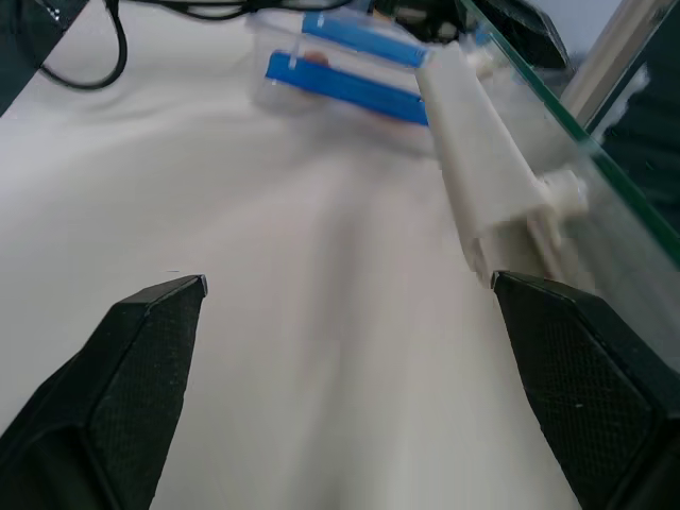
<question>How far away from the viewer does the spot at pixel (316, 80) sit? Use a full sentence.</question>
<answer>From the look of it, the spot at pixel (316, 80) is 32.1 cm from the camera.</answer>
<question>How far is the spot at pixel (326, 196) from where the picture was taken? Use a full sentence.</question>
<answer>The distance from the camera to the spot at pixel (326, 196) comes out to 29.4 cm.</answer>
<question>At what distance from the camera does the spot at pixel (133, 402) appear? Use a full sentence.</question>
<answer>The depth at the spot at pixel (133, 402) is 6.5 cm.</answer>
<question>What is the distance between the camera and the spot at pixel (559, 284)? Use a full sentence.</question>
<answer>The depth at the spot at pixel (559, 284) is 8.1 cm.</answer>
<question>Please report the distance between the lens and the spot at pixel (112, 346). Use a full sentence.</question>
<answer>The spot at pixel (112, 346) appears at a camera distance of 6.5 cm.</answer>
<question>Check if the spot at pixel (281, 327) is closer to camera than the spot at pixel (360, 476). (yes/no)</question>
<answer>No.</answer>
